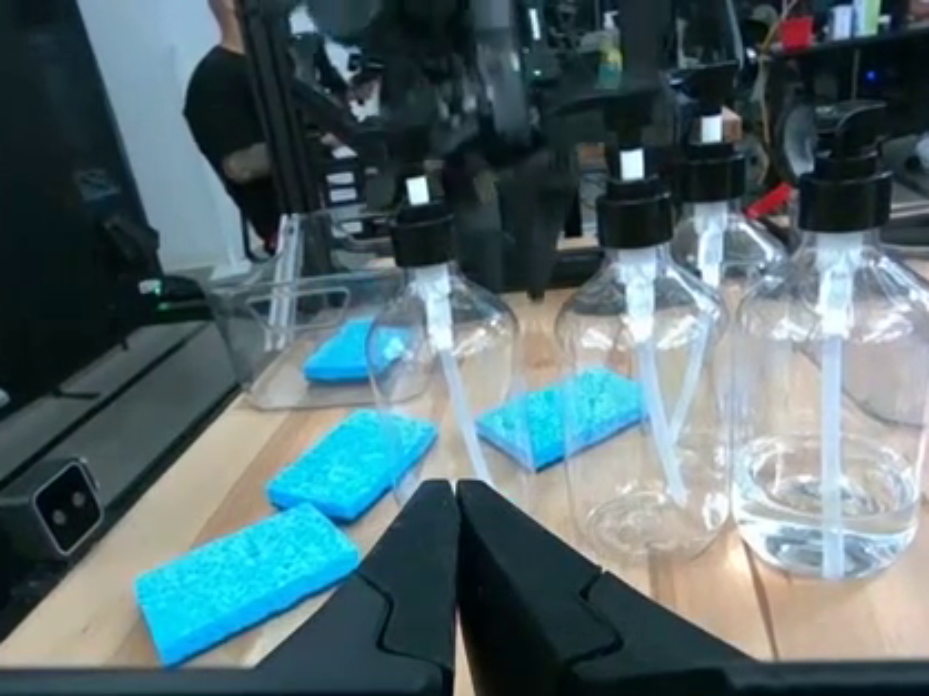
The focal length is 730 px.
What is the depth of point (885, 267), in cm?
26.0
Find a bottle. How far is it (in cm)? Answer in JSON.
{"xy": [838, 332], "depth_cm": 25.8}
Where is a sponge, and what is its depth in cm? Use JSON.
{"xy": [236, 581], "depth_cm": 35.3}
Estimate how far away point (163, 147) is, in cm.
346.6
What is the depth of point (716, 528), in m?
0.326
